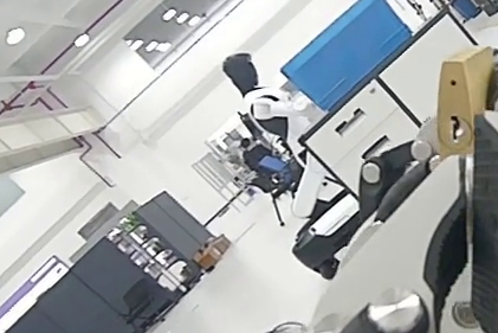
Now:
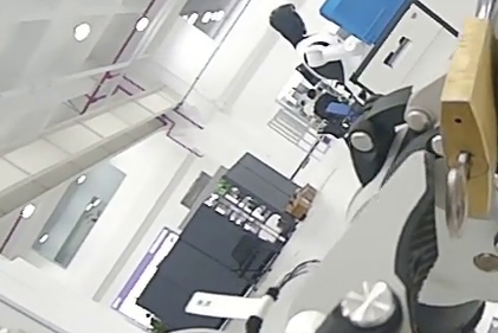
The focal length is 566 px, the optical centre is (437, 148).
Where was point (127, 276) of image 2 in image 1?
out of view
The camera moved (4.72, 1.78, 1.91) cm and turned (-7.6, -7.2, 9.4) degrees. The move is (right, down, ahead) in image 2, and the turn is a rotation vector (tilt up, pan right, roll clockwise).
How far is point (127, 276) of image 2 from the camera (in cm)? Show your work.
Same point in image 1: out of view, so can't triangulate
Depth by eye ≈ 682.8 cm
